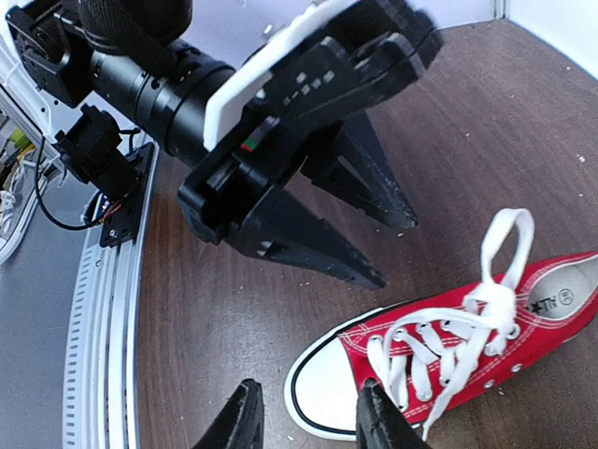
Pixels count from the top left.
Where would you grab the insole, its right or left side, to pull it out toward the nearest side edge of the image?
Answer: Right
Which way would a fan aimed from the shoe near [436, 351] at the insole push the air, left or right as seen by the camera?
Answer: Right
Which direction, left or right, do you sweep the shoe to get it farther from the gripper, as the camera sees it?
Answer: Right
